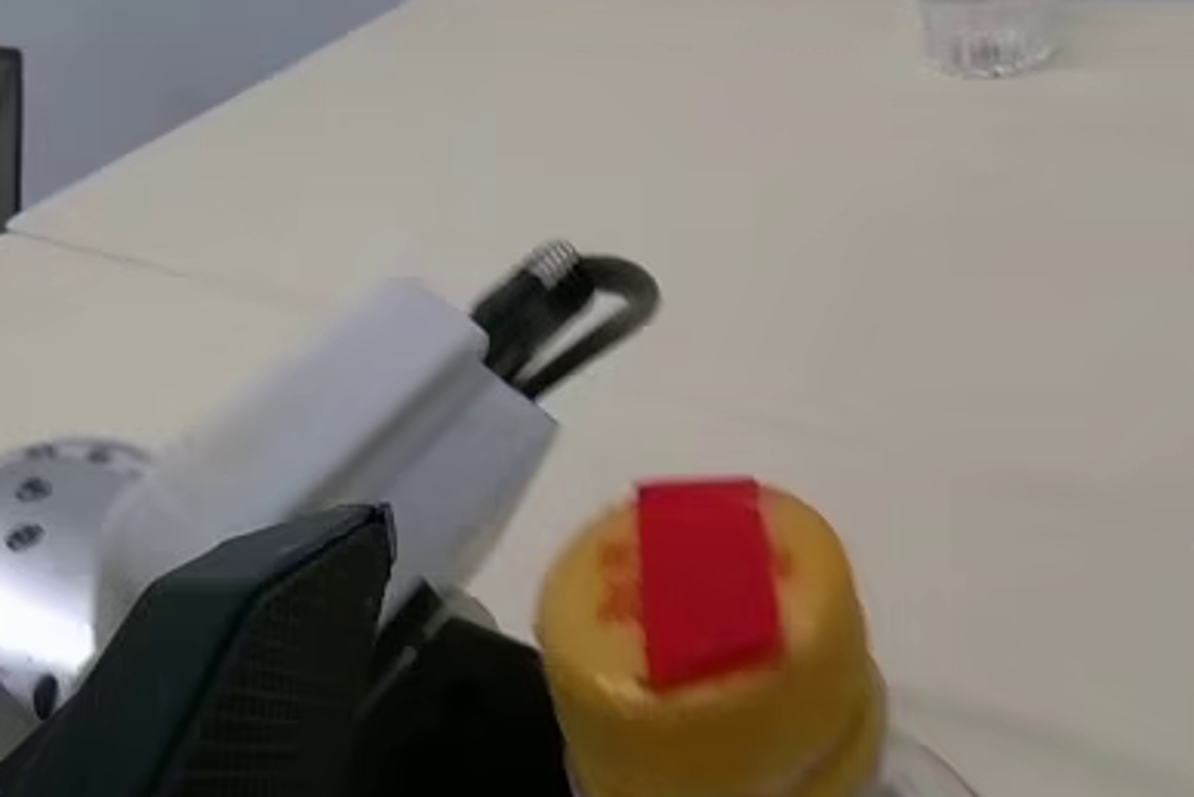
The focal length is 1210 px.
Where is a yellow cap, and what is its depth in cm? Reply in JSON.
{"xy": [718, 758], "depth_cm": 10.0}
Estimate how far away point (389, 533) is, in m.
0.107
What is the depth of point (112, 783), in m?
0.062
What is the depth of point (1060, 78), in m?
0.578
